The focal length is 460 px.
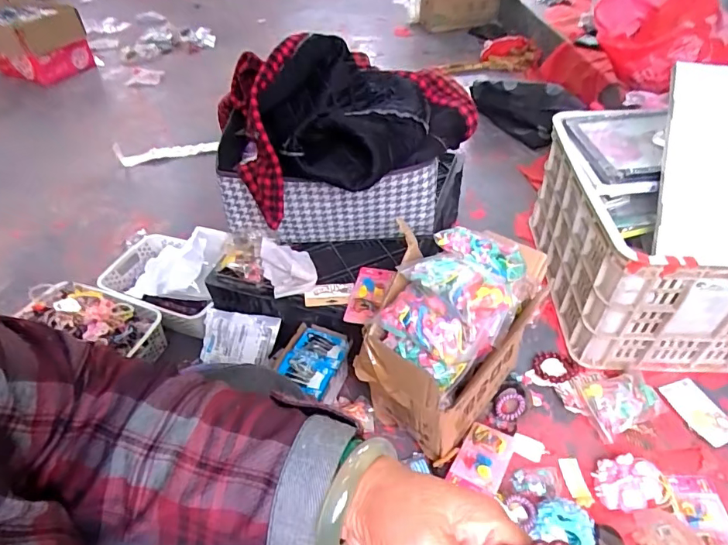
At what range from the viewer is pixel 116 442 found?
0.904 feet

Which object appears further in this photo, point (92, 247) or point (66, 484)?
point (92, 247)

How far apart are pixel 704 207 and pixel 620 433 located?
41.6 centimetres

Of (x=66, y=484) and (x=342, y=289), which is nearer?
(x=66, y=484)

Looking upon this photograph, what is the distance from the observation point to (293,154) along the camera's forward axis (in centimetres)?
73.7

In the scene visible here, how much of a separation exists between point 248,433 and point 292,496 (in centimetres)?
4.6

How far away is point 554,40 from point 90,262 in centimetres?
179.8

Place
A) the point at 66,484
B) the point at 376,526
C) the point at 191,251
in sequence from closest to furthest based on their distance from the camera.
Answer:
the point at 376,526, the point at 66,484, the point at 191,251

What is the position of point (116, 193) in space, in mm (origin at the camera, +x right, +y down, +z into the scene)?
(-828, -266, 1543)

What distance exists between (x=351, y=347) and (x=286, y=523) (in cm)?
59.5

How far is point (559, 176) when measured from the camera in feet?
3.275

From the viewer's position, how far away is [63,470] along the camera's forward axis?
0.914ft

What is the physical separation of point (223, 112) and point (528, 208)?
84.6 centimetres

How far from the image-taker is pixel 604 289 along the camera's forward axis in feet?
2.653

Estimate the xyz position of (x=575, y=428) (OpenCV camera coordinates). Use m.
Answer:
(0.388, 0.286, 0.844)

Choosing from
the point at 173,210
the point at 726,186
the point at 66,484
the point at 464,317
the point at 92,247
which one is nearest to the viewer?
the point at 66,484

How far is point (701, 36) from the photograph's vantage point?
1.194m

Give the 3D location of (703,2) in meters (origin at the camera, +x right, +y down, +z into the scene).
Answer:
(0.903, -0.718, 1.226)

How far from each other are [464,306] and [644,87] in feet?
3.472

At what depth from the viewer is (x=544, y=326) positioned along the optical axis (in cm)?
100.2

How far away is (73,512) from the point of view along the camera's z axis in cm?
27.0

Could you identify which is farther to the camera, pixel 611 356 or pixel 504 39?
pixel 504 39

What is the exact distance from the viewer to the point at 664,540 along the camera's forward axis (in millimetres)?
685
